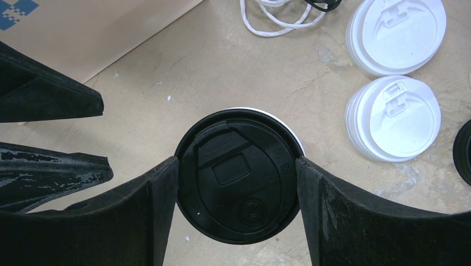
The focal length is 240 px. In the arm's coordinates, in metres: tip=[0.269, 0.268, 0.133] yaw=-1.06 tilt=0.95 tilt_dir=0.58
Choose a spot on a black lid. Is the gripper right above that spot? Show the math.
Black lid: pixel (239, 149)
Where the gripper would land: (237, 161)
Gap right in the picture ≈ 0.002 m
Gap up in the picture ≈ 0.007 m
Picture right, in the arm's axes = (cos(yaw), sin(yaw)) = (cos(-1.06), sin(-1.06)) = (0.489, -0.872)
Picture up, in the arm's axes = (-sin(yaw), cos(yaw)) = (0.872, 0.489)
Move = gap right · picture right + gap up · picture up = 0.002 · (0.489, -0.872) + 0.007 · (0.872, 0.489) = (0.007, 0.002) m
Goal = tip + move = (0.269, 0.268) + (0.007, 0.002) = (0.276, 0.270) m
Distance to move = √(0.007² + 0.002²) = 0.007 m
Lined up (within 0.02 m)? 0.007 < 0.02, so yes
